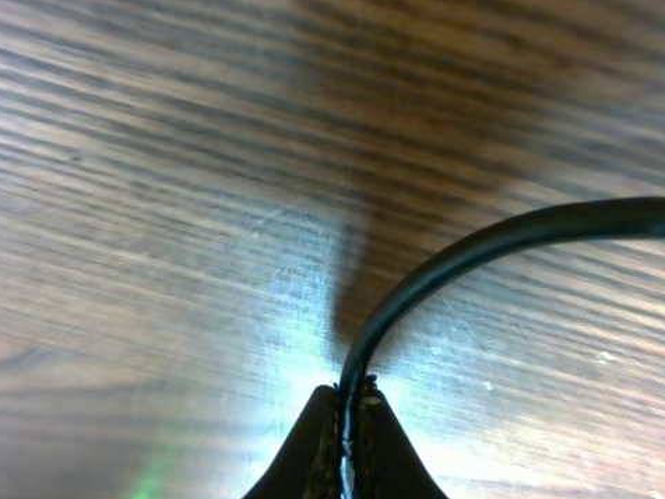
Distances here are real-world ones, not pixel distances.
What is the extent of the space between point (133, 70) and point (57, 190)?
0.031 metres

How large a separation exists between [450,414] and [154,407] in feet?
0.257

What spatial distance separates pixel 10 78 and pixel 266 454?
0.355 feet

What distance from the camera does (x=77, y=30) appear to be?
66 mm

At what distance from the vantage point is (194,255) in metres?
0.088

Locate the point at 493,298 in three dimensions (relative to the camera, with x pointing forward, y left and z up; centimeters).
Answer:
(8.2, -3.0, -0.9)

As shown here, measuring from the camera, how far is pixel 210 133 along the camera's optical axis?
2.83 inches

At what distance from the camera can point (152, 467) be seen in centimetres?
14.8

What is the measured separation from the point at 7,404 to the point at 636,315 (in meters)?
0.165

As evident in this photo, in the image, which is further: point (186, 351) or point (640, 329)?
point (186, 351)

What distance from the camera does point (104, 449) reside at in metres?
0.145

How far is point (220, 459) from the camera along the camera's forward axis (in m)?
0.137

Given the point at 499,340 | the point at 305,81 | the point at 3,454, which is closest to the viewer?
the point at 305,81

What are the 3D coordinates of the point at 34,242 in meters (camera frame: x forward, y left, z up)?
(0.094, 0.060, 0.001)

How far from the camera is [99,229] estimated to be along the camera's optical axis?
8.8 cm

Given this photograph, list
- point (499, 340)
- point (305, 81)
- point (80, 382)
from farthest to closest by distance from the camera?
point (80, 382) > point (499, 340) > point (305, 81)

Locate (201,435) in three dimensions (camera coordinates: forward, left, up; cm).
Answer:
(13.0, 3.7, -5.3)

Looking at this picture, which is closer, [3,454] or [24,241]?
[24,241]

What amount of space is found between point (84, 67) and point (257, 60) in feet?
0.089

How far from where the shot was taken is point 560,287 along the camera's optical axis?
0.257 ft

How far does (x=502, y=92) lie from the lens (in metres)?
0.061

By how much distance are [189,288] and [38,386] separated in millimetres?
69

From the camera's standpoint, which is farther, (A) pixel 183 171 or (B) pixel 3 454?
(B) pixel 3 454
